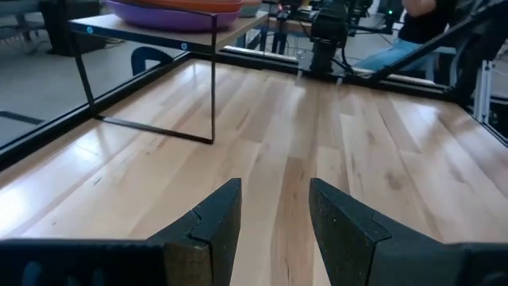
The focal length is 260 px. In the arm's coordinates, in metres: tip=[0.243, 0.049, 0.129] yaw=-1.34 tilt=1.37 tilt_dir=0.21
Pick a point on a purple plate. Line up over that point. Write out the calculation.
Purple plate: at (170, 20)
Going straight down, the gripper lands: below the image
Offset right in the image ≈ -0.119 m
Offset up in the image ≈ 0.263 m
Image right, in the arm's axes = (cos(yaw), sin(yaw)) = (cos(-1.34), sin(-1.34)) = (0.229, -0.973)
Image up, in the arm's axes = (-sin(yaw), cos(yaw)) = (0.973, 0.229)
Move = offset right × image right + offset up × image up = -0.119 × (0.229, -0.973) + 0.263 × (0.973, 0.229) = (0.229, 0.176) m
New position = tip + move = (0.243, 0.049) + (0.229, 0.176) = (0.472, 0.225) m
Distance to move = √(0.229² + 0.176²) = 0.289 m
Lined up before the move (within 0.02 m)? 0.289 ≥ 0.02, so no
